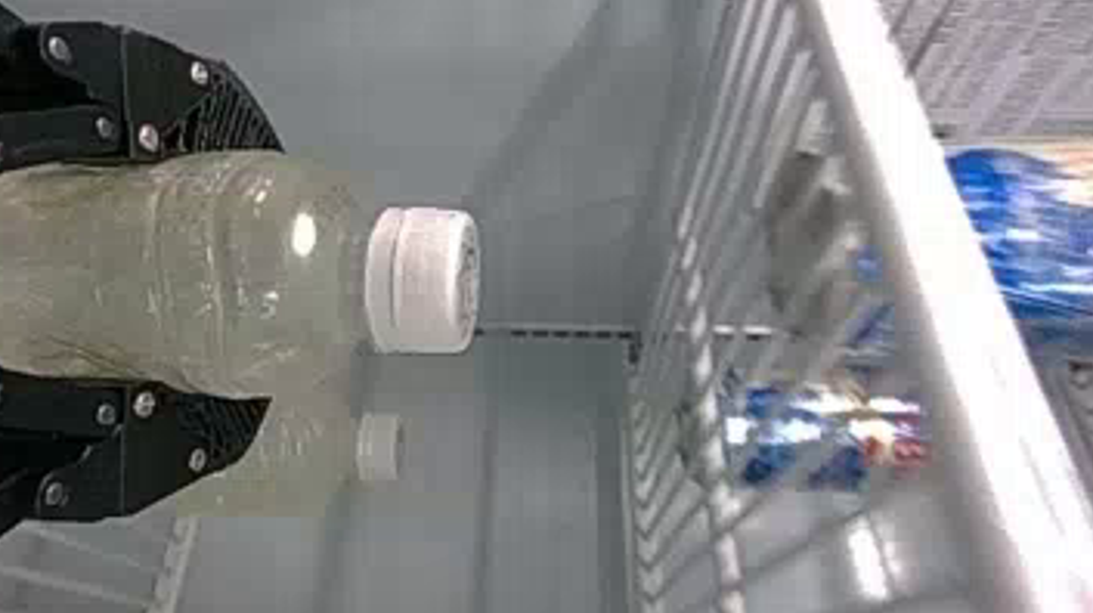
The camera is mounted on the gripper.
- Tell me how wide the white cap at (425, 264) is. Reply in plain English.
- From the image, the width of the white cap at (425, 264) is estimated at 2.5 cm.
